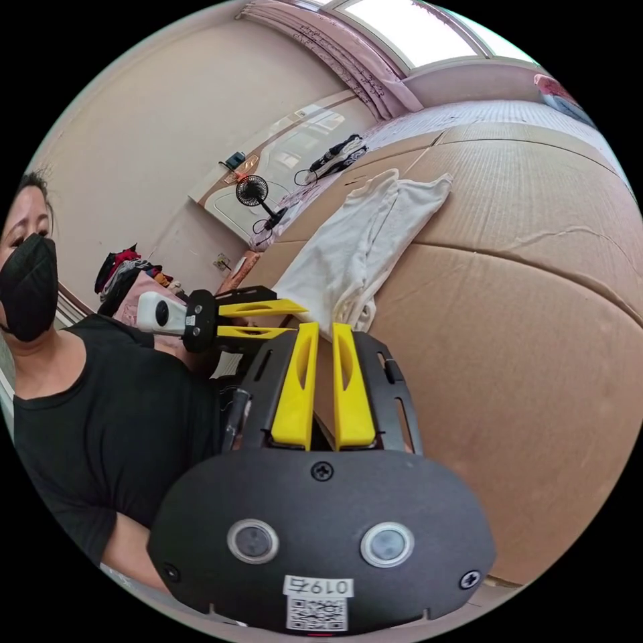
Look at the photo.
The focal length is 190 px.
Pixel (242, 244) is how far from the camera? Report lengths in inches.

Roughly 82.1 inches from the viewpoint.

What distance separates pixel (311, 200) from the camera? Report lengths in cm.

About 123.9 centimeters from the camera.

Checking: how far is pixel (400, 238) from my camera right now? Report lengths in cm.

Somewhere near 35.2 centimeters.

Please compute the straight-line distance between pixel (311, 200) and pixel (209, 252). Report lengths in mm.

Roughly 1508 millimeters in a straight line.

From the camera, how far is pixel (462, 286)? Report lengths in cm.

I'd estimate 24.1 centimeters.

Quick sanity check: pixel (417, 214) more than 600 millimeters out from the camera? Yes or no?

No.

